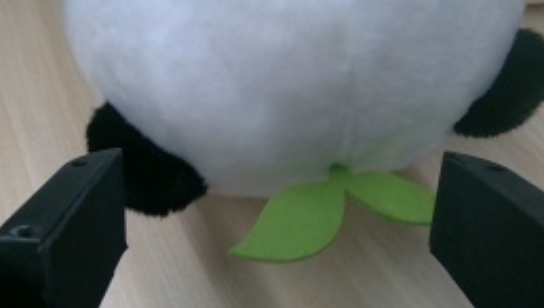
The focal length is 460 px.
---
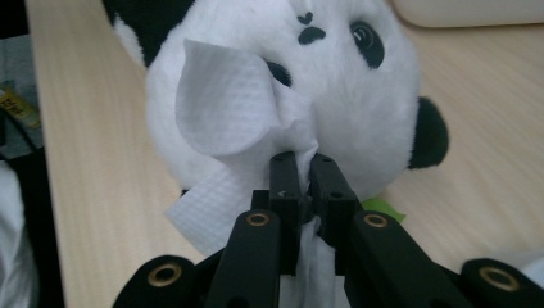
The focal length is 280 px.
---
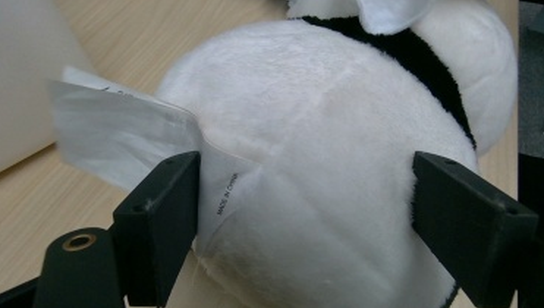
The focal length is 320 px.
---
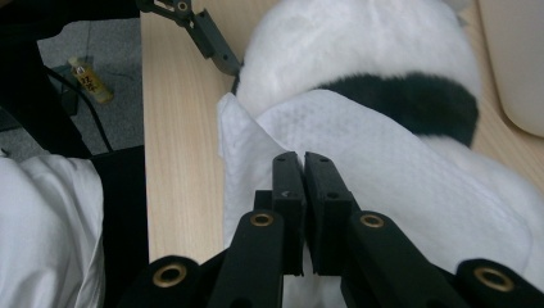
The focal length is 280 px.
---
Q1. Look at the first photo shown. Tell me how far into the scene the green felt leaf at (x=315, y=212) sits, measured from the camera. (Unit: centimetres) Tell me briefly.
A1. Depth: 13 cm.

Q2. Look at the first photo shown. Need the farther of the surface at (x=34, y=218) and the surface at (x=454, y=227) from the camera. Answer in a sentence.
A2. The surface at (x=454, y=227) lies farther out.

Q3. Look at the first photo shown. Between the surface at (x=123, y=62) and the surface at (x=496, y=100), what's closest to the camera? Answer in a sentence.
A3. It's the surface at (x=123, y=62).

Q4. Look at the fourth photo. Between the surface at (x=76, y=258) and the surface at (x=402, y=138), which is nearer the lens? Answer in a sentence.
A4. The surface at (x=402, y=138) is closer to the camera.

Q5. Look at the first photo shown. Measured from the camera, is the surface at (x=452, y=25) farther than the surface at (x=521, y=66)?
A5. no

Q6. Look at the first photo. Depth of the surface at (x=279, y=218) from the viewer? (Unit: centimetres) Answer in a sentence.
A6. It's roughly 13 cm from the lens.

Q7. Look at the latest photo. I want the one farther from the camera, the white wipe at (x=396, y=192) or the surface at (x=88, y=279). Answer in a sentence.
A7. The surface at (x=88, y=279) is more distant.

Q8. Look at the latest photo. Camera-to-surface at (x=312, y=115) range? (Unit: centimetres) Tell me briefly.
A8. Depth: 12 cm.

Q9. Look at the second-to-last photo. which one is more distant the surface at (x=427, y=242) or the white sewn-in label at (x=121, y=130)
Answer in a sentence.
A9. The white sewn-in label at (x=121, y=130) lies farther out.

